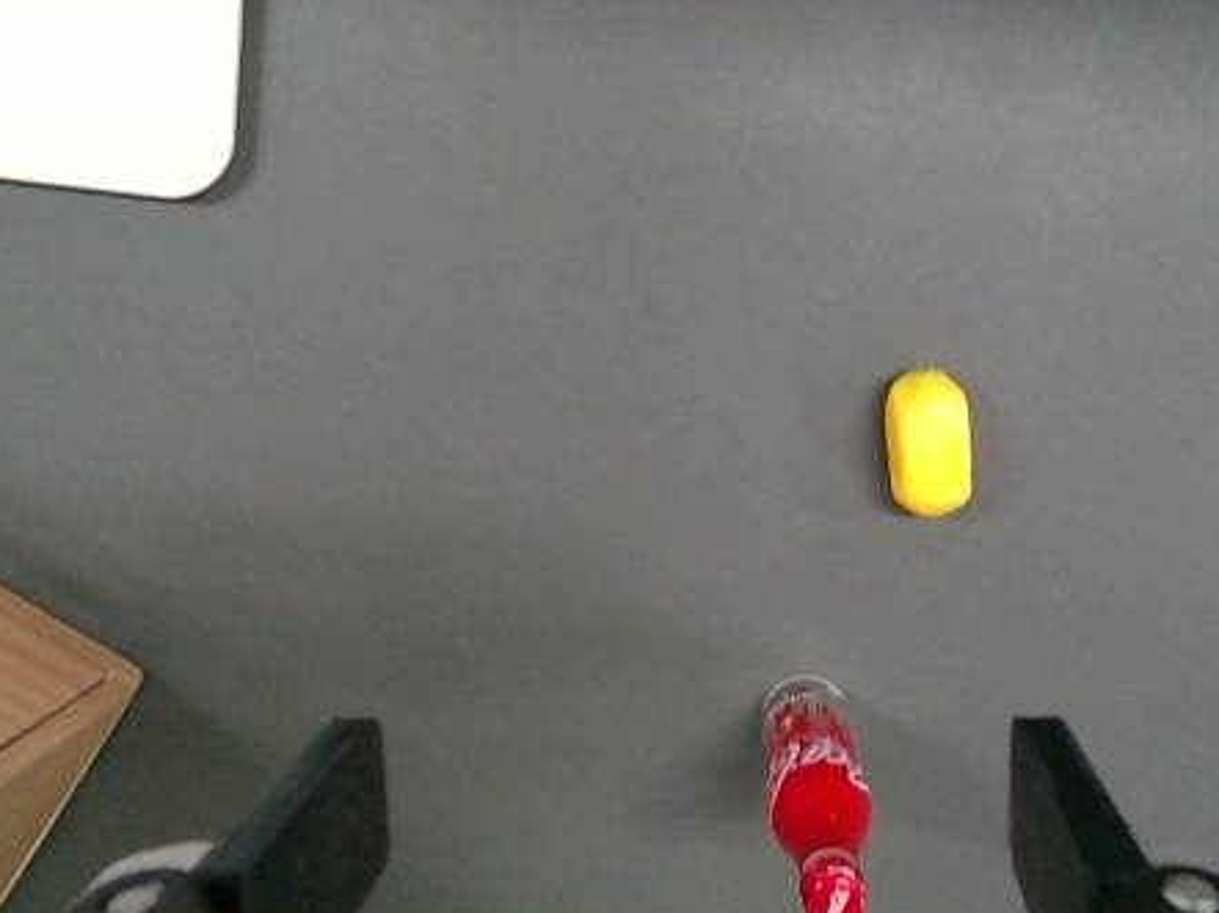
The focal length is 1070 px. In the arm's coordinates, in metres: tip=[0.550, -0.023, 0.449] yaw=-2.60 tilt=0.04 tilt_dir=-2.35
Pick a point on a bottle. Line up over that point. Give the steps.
Bottle: pixel (823, 806)
Going straight down, the gripper lands at: (705, 373)
Offset right in the image: about 0.051 m
Offset up in the image: about -0.194 m
Image right, in the arm's axes = (cos(yaw), sin(yaw)) = (cos(-2.60), sin(-2.60)) = (-0.857, -0.516)
Image up, in the arm's axes = (-sin(yaw), cos(yaw)) = (0.516, -0.857)
Move = offset right * image right + offset up * image up = 0.051 * (-0.857, -0.516) + (-0.194) * (0.516, -0.857) = (-0.144, 0.140) m
New position = tip + move = (0.550, -0.023) + (-0.144, 0.140) = (0.406, 0.117) m
Length of the move = sqrt((-0.144)^2 + 0.140^2) = 0.201 m
Lined up before moving (within 0.02 m)? 0.201 >= 0.02, so no
